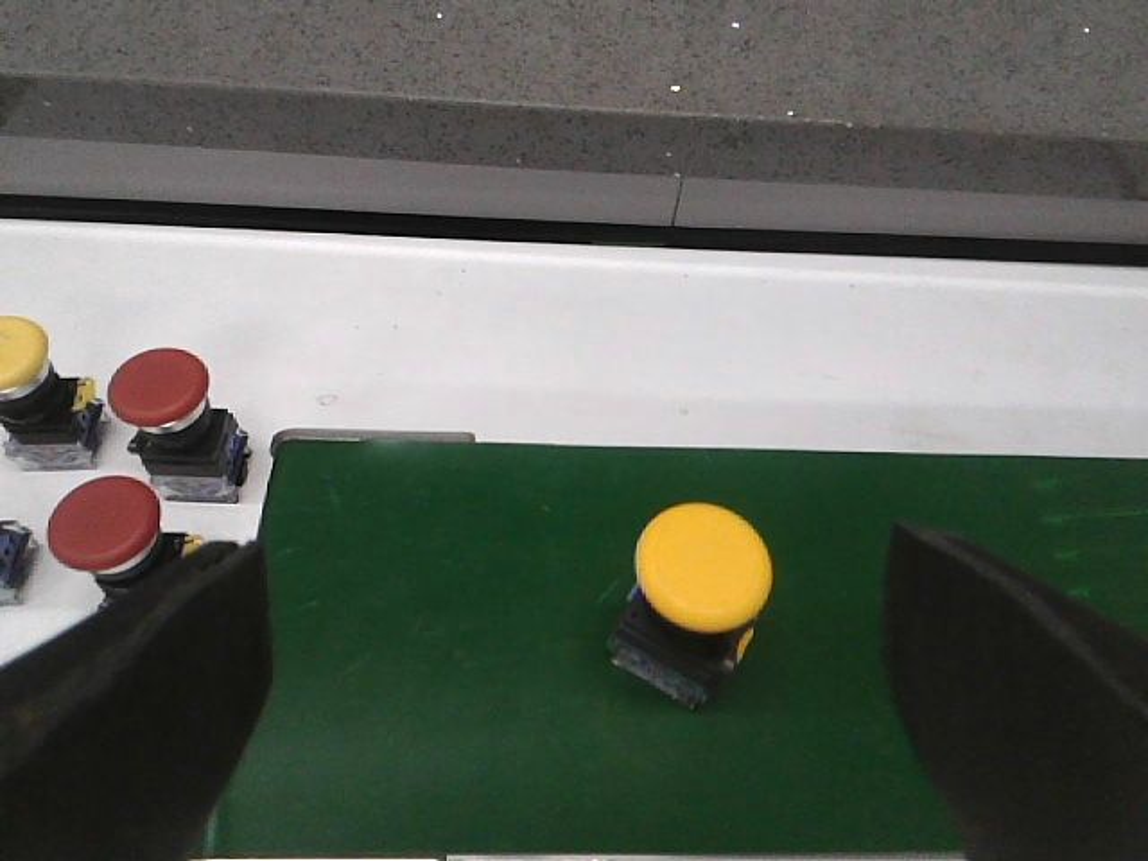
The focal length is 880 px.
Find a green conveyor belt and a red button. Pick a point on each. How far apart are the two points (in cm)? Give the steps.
Green conveyor belt: pixel (452, 713), depth ≈ 28.8 cm
Red button: pixel (104, 521), depth ≈ 31.4 cm
Difference in the image plane ≈ 14.0 cm
Depth difference = 31.4 - 28.8 = 2.6 cm
Straight-line distance = √(difference in the image plane² + depth difference²) = √(14.0² + 2.6²) = 14.2 cm
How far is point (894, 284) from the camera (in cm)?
50.7
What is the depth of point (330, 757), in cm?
27.8
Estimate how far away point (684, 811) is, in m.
0.274
